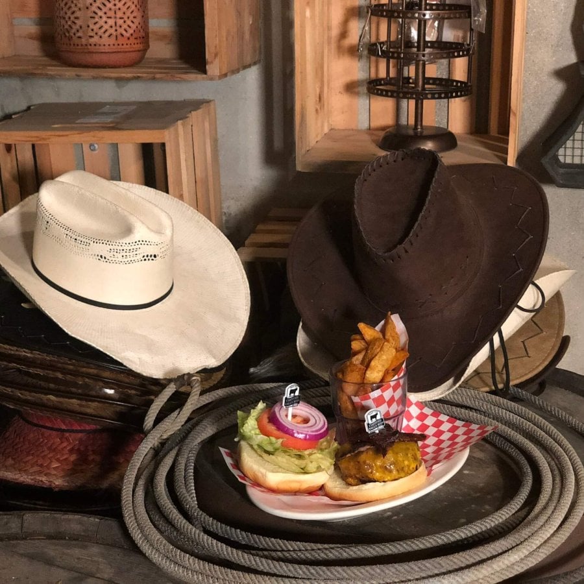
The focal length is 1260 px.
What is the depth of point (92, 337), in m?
1.591
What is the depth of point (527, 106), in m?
1.942
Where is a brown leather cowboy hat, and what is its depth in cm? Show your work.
Position in the image: (420, 257)
Endpoints: (293, 298), (546, 217)
Apparent span = sqrt((546 - 293)^2 + (298 - 217)^2) = 266 px
True span: about 33.7 cm
Distance from the camera = focal length * true span / apparent span = 1260 * 33.7 / 266 = 159.6 cm
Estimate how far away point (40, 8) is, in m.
2.160
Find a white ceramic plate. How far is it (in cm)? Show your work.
Position in the image: (349, 509)
Endpoints: (255, 505), (460, 468)
Apparent span = sqrt((460 - 255)^2 + (505 - 468)^2) = 208 px
True span: about 23.2 cm
Distance from the camera = focal length * true span / apparent span = 1260 * 23.2 / 208 = 140.5 cm
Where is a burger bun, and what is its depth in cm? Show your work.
Position in the image: (371, 488)
Endpoints: (324, 491), (424, 481)
Apparent span = sqrt((424 - 324)^2 + (491 - 481)^2) = 100 px
True span: about 11.2 cm
Distance from the camera = focal length * true span / apparent span = 1260 * 11.2 / 100 = 141.1 cm
